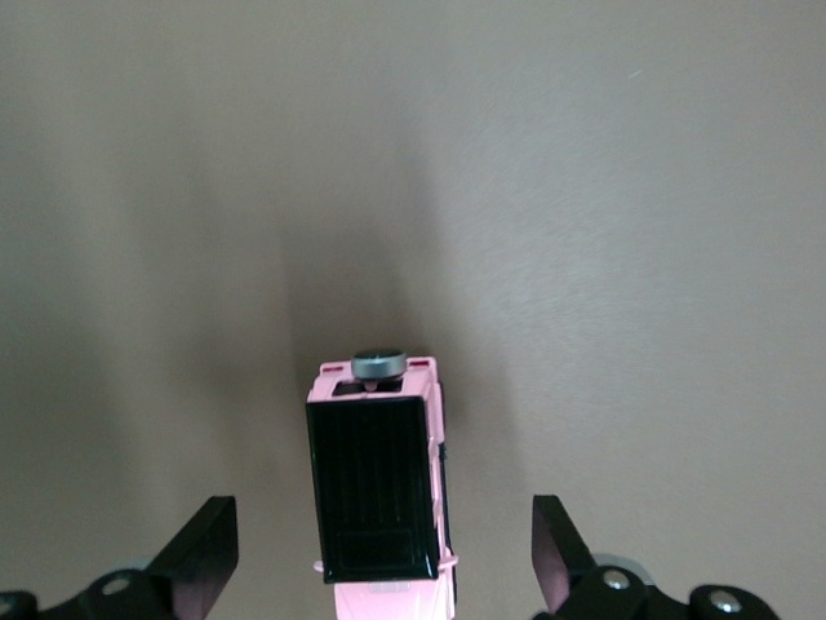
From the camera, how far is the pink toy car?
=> About 18 cm.
